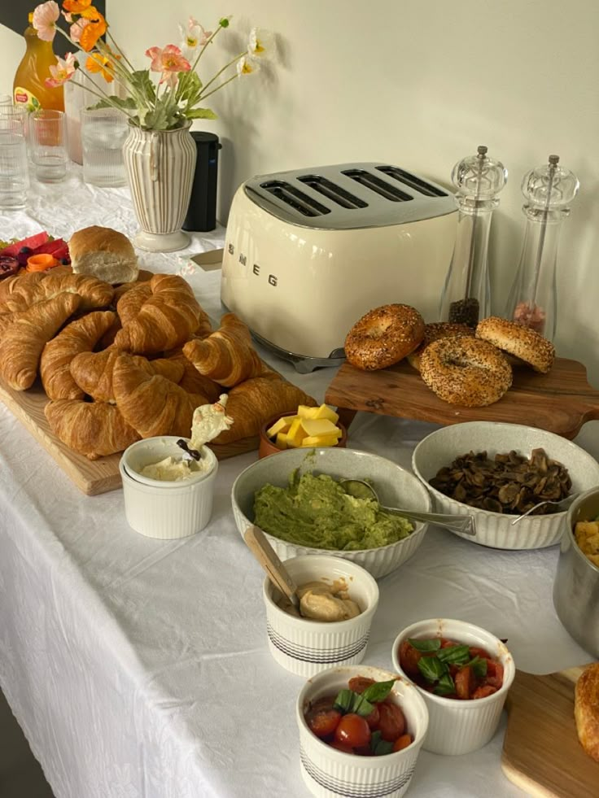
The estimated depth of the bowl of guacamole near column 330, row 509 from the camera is 1.39 m.
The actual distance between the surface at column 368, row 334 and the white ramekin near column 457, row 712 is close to 0.52 m.
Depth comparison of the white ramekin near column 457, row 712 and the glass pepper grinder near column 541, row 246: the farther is the glass pepper grinder.
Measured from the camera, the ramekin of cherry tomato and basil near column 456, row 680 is 1.19 m away.
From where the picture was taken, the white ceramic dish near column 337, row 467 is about 1.44 m away.
